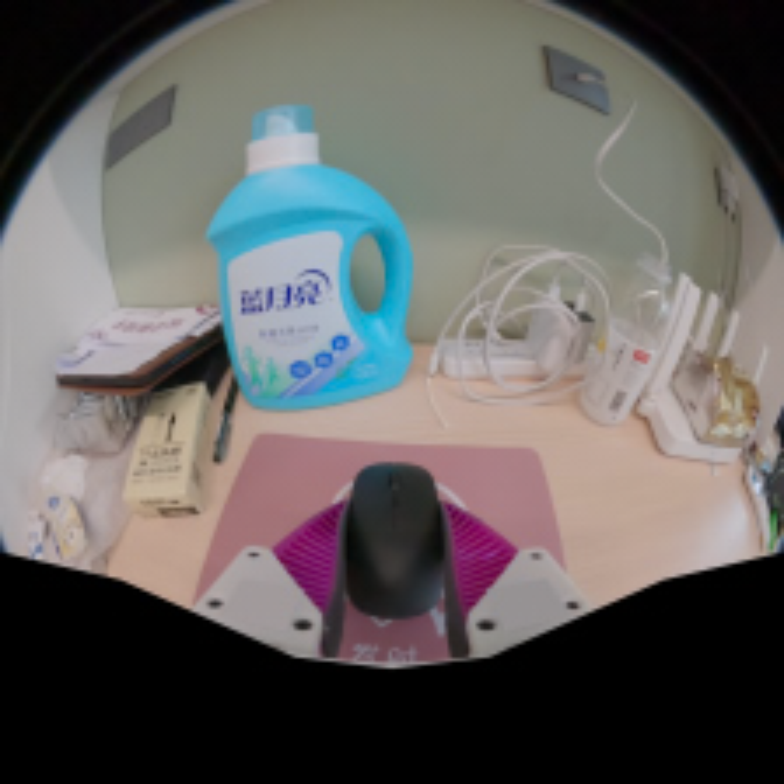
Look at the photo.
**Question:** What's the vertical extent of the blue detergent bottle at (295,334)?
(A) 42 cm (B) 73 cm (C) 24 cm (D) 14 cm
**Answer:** C

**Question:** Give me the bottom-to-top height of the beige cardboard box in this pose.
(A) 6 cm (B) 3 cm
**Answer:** B

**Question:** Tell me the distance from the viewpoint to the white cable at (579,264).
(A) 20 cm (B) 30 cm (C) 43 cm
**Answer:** B

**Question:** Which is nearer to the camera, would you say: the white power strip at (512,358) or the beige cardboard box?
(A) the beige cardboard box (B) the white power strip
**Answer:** A

